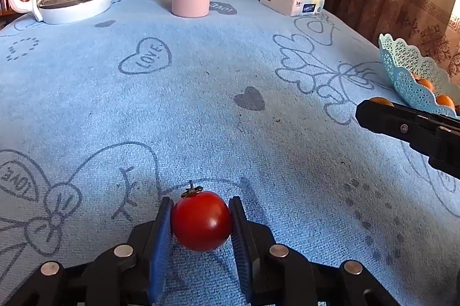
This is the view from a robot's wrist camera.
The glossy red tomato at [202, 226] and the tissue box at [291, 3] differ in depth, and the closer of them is the glossy red tomato.
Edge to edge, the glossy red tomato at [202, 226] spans 1.1in.
